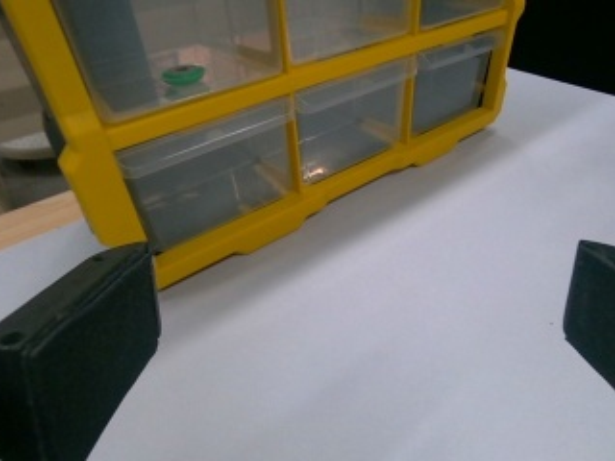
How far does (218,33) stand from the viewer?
233 mm

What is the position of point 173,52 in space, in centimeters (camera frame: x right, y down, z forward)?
(-7.1, -9.5, 22.4)

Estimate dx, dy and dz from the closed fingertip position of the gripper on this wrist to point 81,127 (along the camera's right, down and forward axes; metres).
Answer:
(-0.124, -0.058, 0.094)

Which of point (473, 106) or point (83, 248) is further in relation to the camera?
point (473, 106)

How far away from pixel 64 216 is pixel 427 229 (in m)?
0.338

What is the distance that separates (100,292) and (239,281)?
0.738ft

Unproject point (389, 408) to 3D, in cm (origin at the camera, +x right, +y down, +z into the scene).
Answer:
(4.3, 9.3, 21.6)

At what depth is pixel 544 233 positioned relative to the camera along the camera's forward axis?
1.023 feet

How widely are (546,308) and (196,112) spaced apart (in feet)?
0.803

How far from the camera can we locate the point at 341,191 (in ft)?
1.149

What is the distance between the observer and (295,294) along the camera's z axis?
0.282 m

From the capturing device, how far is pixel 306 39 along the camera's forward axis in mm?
273

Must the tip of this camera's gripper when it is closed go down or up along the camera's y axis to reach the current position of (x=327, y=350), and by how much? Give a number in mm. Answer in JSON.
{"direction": "down", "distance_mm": 63}

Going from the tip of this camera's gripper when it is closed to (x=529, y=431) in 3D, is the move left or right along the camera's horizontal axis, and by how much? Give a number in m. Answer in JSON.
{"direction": "right", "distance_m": 0.097}

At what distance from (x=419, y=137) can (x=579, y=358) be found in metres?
0.233

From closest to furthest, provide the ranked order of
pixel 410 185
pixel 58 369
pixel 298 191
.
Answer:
pixel 58 369 < pixel 298 191 < pixel 410 185

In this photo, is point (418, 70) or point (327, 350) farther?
point (418, 70)

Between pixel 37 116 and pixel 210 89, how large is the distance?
1.173 metres

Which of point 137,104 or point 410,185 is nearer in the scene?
point 137,104

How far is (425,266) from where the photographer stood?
294 mm

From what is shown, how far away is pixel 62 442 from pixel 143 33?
203 mm

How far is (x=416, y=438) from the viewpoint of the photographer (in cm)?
20.3

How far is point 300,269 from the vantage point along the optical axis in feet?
0.986

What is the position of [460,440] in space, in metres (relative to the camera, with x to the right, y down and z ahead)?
(0.075, 0.103, 0.200)

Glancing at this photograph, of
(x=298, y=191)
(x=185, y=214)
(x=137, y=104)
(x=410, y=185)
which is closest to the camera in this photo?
(x=137, y=104)

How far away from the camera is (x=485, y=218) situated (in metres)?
0.330

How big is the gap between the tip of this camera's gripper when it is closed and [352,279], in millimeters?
179
